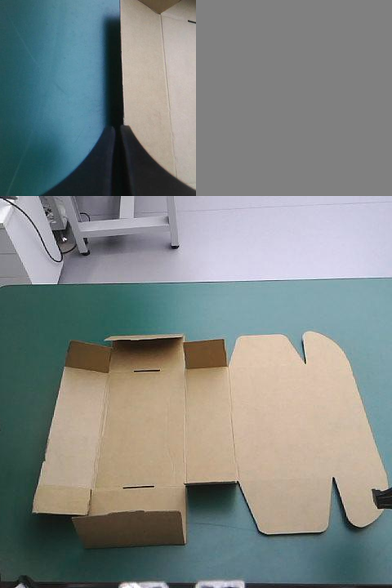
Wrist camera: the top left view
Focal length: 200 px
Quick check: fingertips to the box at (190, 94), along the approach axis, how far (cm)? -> 21.0 centimetres.
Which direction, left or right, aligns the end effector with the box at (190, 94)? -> Right.
